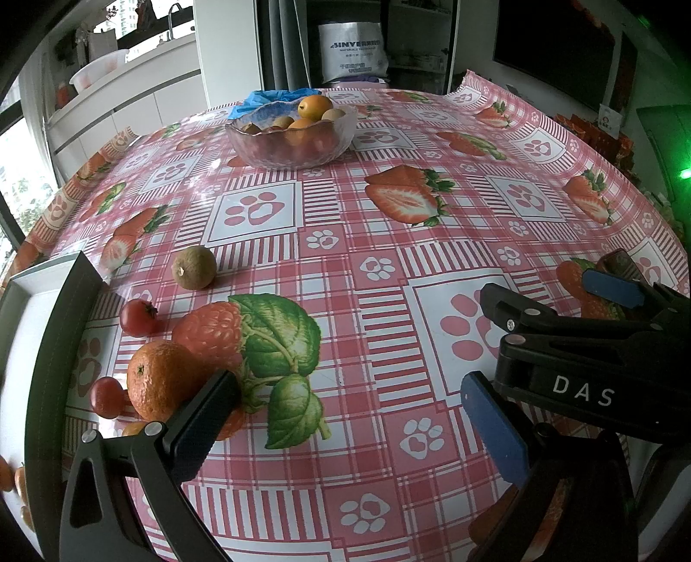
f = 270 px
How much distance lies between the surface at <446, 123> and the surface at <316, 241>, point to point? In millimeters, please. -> The distance is about 329 millimeters.
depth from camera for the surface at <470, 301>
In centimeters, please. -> That's 14.1 centimeters.
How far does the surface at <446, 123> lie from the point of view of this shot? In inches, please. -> About 12.9 inches from the camera.
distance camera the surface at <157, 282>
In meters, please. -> Close to 0.150 meters.
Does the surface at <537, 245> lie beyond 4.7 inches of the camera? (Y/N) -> Y
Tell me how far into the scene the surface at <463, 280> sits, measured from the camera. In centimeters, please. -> Close to 14.9 centimeters.
